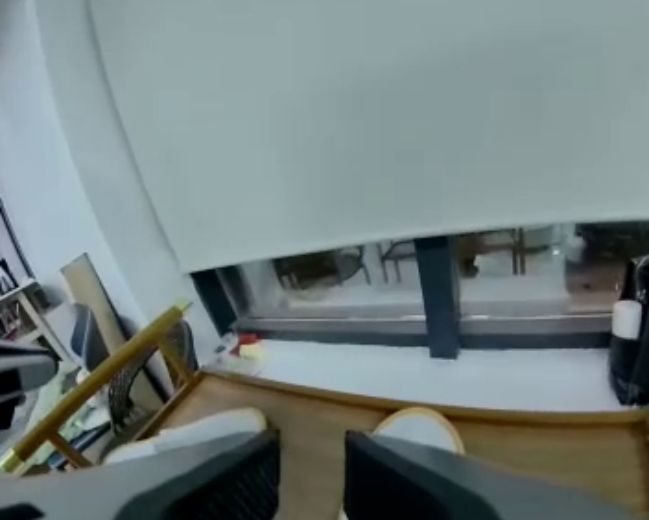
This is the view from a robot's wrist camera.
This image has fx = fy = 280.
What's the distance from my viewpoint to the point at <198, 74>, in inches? Roughly 25.5 inches.
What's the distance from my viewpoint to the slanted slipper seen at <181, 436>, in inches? Roughly 12.3 inches.
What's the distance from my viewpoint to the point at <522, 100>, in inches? Roughly 15.7 inches.
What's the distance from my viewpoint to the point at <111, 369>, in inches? Roughly 13.4 inches.
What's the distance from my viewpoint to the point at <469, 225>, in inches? Roughly 20.6 inches.
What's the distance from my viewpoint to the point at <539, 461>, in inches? Roughly 7.0 inches.
